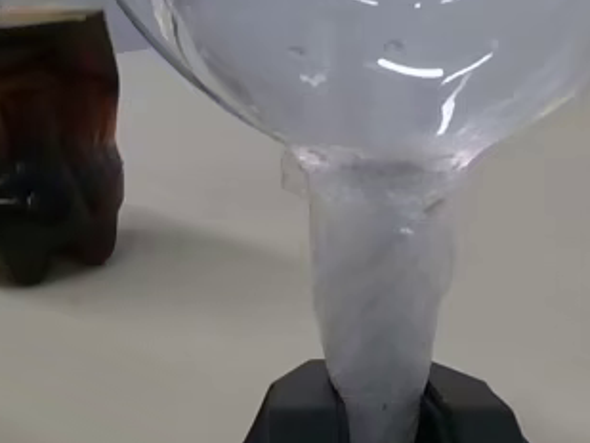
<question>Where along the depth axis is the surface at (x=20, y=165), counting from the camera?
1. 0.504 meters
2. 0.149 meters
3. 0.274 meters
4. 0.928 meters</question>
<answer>3.</answer>
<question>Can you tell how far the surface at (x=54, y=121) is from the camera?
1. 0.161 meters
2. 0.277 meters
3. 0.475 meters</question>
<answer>2.</answer>
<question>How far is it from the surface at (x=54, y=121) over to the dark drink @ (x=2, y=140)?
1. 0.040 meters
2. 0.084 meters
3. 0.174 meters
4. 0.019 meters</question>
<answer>4.</answer>
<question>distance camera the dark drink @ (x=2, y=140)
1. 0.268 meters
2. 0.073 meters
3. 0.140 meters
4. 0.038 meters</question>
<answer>1.</answer>
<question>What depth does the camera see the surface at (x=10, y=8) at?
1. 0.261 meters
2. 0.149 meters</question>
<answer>1.</answer>
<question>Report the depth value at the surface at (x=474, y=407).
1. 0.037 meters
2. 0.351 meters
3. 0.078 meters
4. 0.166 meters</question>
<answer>3.</answer>
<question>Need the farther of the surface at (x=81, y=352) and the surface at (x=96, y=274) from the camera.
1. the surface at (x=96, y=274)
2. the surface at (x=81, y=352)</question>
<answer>1.</answer>
